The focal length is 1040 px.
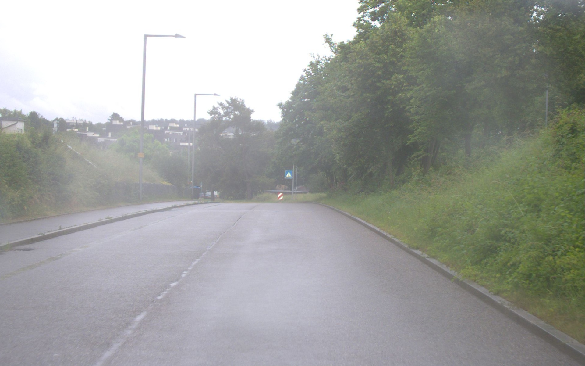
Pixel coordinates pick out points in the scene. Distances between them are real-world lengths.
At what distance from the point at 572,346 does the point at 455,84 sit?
2894 cm

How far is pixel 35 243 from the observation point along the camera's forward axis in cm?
2084

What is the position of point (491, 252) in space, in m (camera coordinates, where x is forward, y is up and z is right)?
(14.40, -1.00, 2.77)

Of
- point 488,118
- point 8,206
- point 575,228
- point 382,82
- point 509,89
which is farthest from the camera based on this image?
point 382,82

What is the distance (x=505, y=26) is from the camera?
32.1 meters

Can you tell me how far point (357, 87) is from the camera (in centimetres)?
5795

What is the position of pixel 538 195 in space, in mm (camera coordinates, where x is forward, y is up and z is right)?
(14356, -219, 3407)

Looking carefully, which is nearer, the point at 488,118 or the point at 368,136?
the point at 488,118

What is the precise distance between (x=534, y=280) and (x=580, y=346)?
2.93 meters

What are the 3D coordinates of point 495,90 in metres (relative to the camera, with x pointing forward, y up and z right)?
(34.54, 2.93, 6.78)

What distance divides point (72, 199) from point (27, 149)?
3.04m

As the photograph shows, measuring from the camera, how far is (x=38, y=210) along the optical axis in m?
29.2

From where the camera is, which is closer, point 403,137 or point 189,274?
point 189,274

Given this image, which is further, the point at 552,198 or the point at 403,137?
the point at 403,137

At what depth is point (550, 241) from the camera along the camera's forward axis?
12.1 metres

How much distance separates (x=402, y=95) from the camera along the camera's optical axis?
45.8m

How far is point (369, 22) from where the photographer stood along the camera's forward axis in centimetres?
6257

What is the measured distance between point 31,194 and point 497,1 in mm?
16692

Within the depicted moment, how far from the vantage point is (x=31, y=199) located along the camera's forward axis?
2838 cm

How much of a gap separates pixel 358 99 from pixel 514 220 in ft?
109

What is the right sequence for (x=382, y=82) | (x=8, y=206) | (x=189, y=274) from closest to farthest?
(x=189, y=274), (x=8, y=206), (x=382, y=82)

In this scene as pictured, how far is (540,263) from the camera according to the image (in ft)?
36.8

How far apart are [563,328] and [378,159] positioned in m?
39.6
